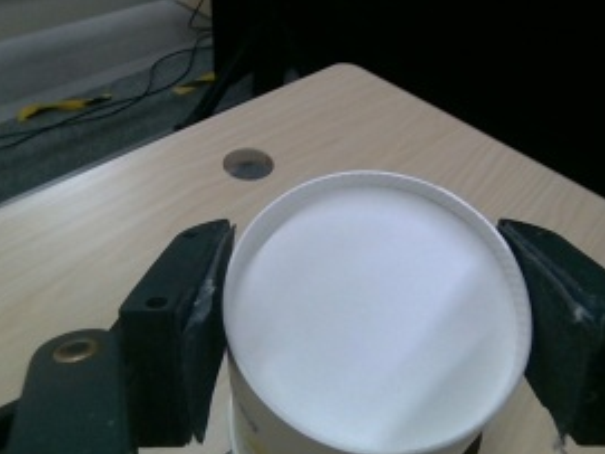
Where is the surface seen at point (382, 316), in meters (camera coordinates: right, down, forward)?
(0.013, 0.015, 0.081)

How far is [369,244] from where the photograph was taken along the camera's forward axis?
3.41 inches

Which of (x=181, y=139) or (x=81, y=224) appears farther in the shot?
(x=181, y=139)

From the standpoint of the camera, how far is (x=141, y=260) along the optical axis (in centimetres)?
38.3

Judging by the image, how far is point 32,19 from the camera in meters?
1.44

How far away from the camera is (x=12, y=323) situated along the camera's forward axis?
0.34 metres

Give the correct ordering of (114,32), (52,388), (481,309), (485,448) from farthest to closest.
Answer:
1. (114,32)
2. (485,448)
3. (481,309)
4. (52,388)

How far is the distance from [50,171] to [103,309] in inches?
49.19

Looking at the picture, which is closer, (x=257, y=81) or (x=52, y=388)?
(x=52, y=388)

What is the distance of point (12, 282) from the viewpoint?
1.175 feet

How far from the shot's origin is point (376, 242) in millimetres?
87

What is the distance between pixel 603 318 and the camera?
2.61 inches

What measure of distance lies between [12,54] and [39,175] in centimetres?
61.2

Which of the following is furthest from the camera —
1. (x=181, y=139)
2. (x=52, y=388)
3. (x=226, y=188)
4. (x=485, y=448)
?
(x=181, y=139)

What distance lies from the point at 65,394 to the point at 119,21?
7.089ft

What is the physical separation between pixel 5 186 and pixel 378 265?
1.53m

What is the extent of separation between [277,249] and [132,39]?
81.44 inches

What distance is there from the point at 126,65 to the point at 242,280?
196.8cm

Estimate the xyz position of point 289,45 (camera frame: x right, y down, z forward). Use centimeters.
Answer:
(-3.9, -54.6, 146.0)

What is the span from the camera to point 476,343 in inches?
3.08

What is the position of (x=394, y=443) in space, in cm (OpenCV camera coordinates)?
(1.3, 3.2, 7.0)

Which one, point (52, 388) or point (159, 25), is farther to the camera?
point (159, 25)

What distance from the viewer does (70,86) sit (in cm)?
171.8
